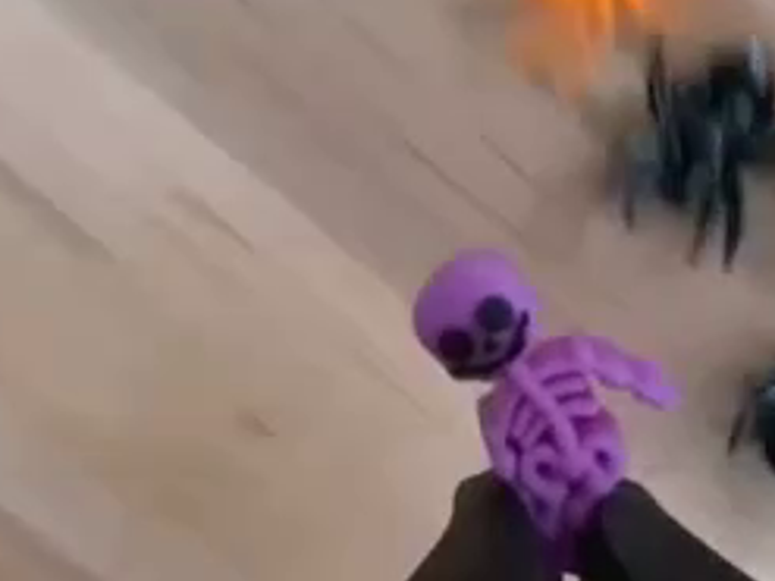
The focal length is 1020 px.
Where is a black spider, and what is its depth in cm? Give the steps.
Position in the image: (716, 130)
Edges: (696, 210), (750, 39)
Span in the image = √((750 − 696)² + (210 − 39)²) = 179 px
True span ≈ 2.3 cm
Depth = focal length × true span / span in the image = 1020 × 2.3 / 179 = 13.1 cm
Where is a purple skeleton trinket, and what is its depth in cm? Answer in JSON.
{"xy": [550, 425], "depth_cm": 10.3}
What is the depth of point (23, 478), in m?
0.135
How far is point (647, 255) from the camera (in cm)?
13.7
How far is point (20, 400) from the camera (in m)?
0.132
